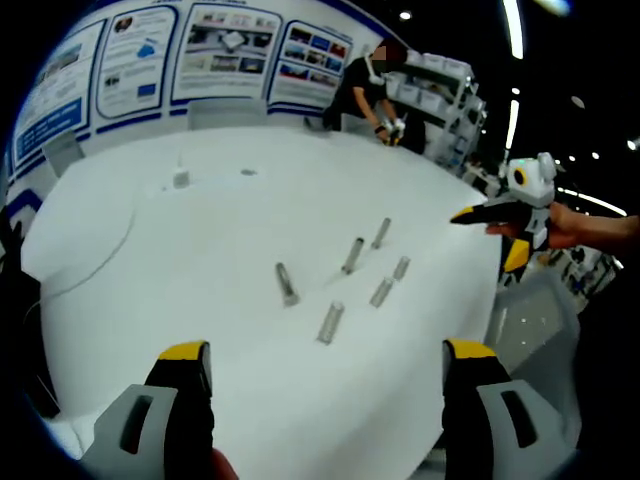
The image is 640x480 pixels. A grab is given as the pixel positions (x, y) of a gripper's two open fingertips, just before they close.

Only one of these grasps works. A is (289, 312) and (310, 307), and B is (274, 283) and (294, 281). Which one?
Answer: B

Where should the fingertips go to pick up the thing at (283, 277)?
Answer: [[271, 284], [297, 282]]

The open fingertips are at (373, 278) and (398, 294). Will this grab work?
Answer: Yes

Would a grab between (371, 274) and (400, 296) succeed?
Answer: Yes

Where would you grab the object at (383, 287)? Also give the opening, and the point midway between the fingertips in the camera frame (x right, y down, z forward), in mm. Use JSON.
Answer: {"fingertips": [[369, 273], [401, 299]], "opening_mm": 62, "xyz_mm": [90, 60, 296]}

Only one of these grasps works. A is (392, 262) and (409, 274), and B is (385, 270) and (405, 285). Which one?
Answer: A

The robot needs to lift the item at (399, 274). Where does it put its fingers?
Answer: [[391, 262], [410, 274]]

